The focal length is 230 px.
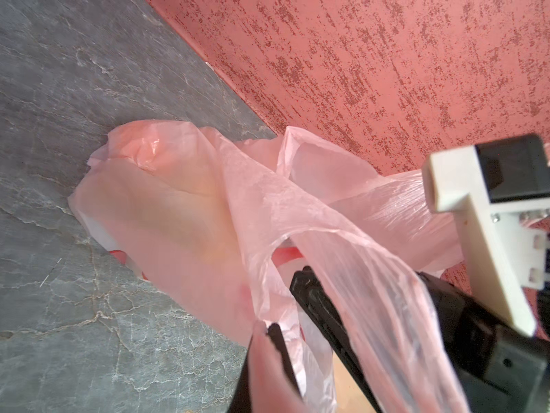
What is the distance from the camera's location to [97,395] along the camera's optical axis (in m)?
0.192

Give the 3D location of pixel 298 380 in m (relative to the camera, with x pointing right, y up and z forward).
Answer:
(0.013, -0.091, 0.132)

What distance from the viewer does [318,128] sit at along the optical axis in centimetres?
60.2

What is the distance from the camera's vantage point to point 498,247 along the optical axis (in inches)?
4.47

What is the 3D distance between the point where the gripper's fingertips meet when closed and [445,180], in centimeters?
11.8

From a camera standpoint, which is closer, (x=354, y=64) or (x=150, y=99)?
(x=150, y=99)

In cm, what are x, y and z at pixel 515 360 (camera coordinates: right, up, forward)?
(9.0, -5.4, 9.1)

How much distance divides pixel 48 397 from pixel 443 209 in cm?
30.1

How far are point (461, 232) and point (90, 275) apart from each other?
297 millimetres

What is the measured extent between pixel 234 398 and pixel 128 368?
219 millimetres

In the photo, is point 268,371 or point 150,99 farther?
point 150,99

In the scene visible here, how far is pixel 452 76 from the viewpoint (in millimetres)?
482

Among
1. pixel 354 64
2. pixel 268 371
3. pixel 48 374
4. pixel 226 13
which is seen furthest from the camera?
pixel 354 64

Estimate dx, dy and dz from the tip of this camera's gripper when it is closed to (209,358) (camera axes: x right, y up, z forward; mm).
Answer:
(-74, -117, 178)

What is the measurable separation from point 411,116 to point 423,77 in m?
0.084

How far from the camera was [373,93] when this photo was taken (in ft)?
1.707

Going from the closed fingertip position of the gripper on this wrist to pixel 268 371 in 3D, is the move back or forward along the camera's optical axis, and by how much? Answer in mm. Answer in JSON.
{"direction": "back", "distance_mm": 25}

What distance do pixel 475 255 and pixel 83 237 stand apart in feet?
1.011

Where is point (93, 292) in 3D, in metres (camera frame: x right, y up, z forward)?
(-0.172, -0.075, 0.214)

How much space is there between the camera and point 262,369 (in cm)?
7.1

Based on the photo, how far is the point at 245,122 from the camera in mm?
510

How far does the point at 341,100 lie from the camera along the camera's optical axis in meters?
0.540

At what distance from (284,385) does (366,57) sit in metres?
0.547

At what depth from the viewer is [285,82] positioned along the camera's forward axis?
52.0 cm

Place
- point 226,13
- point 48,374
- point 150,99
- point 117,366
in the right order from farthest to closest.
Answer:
point 226,13 > point 150,99 > point 117,366 > point 48,374

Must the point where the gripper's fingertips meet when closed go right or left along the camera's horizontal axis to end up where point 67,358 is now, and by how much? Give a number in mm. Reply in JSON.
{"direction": "left", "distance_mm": 168}

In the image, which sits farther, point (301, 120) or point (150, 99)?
point (301, 120)
